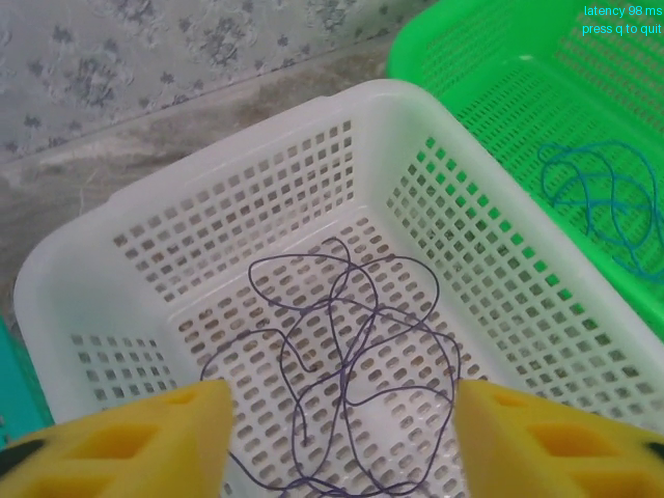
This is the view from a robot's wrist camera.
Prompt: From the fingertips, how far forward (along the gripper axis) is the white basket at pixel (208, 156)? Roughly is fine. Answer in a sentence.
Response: It's 16 cm.

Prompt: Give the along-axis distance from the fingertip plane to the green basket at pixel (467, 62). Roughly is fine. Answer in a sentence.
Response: It's 35 cm.

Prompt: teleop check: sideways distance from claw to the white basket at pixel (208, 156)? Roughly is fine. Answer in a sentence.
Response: That's 8 cm to the left.

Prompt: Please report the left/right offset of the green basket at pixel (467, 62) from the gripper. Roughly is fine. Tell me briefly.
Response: Estimate: 12 cm to the right.

